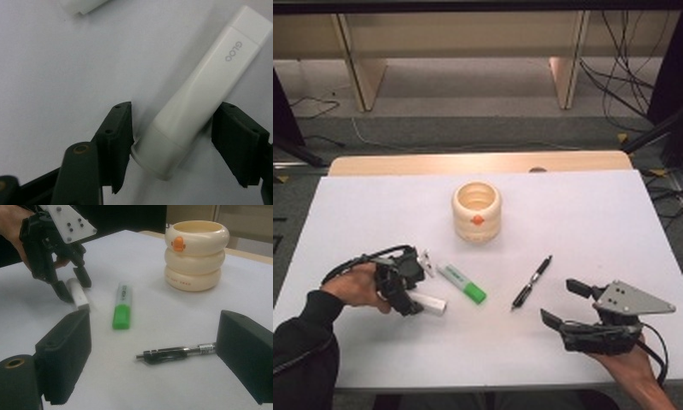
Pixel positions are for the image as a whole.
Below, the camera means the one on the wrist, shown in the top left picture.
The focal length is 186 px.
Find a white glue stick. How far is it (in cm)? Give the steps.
Pixel: (207, 90)
Edges: (143, 168), (261, 16)
Apparent span = √((261 − 143)² + (168 − 16)²) = 192 px
Actual span ≈ 8.3 cm
Depth = focal length × actual span / apparent span = 186 × 8.3 / 192 = 8.0 cm
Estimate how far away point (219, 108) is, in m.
0.085
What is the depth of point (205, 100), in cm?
7.8
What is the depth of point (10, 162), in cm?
11.4
